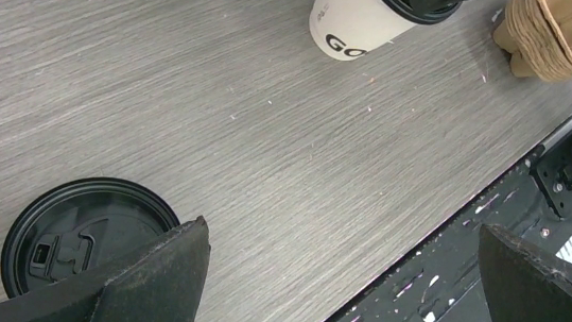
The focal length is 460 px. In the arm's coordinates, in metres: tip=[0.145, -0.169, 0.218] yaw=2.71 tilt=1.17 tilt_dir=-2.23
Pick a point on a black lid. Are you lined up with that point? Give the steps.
Black lid: pixel (98, 216)
Spot straight below the gripper: (206, 262)
Error right in the picture ≈ -0.072 m
Error up in the picture ≈ 0.023 m
Picture right, in the arm's axes = (cos(yaw), sin(yaw)) = (cos(2.71), sin(2.71)) = (-0.908, 0.418)
Picture up, in the arm's axes = (-sin(yaw), cos(yaw)) = (-0.418, -0.908)
Move = error right * picture right + error up * picture up = -0.072 * (-0.908, 0.418) + 0.023 * (-0.418, -0.908) = (0.056, -0.051) m
New position = tip + move = (0.145, -0.169) + (0.056, -0.051) = (0.201, -0.220) m
Distance to move = sqrt(0.056^2 + (-0.051)^2) = 0.076 m
Lined up (within 0.02 m)? 0.076 >= 0.02, so no
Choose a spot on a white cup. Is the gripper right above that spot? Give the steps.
White cup: pixel (354, 23)
Spot straight below the gripper: (206, 262)
Error right in the picture ≈ 0.081 m
Error up in the picture ≈ 0.177 m
Picture right, in the arm's axes = (cos(yaw), sin(yaw)) = (cos(2.71), sin(2.71)) = (-0.908, 0.418)
Picture up, in the arm's axes = (-sin(yaw), cos(yaw)) = (-0.418, -0.908)
Move = error right * picture right + error up * picture up = 0.081 * (-0.908, 0.418) + 0.177 * (-0.418, -0.908) = (-0.148, -0.127) m
New position = tip + move = (0.145, -0.169) + (-0.148, -0.127) = (-0.003, -0.296) m
Distance to move = sqrt((-0.148)^2 + (-0.127)^2) = 0.195 m
Lined up (within 0.02 m)? 0.195 >= 0.02, so no
